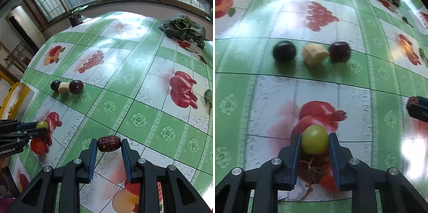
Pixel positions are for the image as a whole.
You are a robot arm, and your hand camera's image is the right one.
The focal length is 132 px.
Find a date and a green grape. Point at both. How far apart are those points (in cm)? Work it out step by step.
Date: pixel (413, 101), depth ≈ 14.5 cm
Green grape: pixel (315, 142), depth ≈ 10.9 cm
Difference across the image ≈ 14.2 cm
Depth difference = 14.5 − 10.9 = 3.6 cm
Distance = √(difference across the image² + depth difference²) = √(14.2² + 3.6²) = 14.6 cm
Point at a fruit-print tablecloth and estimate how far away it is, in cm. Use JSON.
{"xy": [241, 99], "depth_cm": 12.9}
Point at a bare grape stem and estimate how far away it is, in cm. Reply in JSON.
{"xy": [310, 171], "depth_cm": 12.3}
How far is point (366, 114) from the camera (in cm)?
15.4
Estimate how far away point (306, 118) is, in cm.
13.8
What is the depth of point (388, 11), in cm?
26.6
